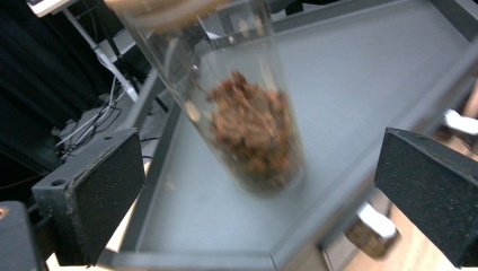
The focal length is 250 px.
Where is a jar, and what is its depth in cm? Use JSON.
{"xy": [207, 38], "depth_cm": 11.6}
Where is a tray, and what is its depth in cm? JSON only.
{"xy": [380, 55], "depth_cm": 25.2}
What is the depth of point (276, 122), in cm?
15.4
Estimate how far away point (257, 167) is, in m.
0.169
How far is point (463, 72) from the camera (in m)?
0.186
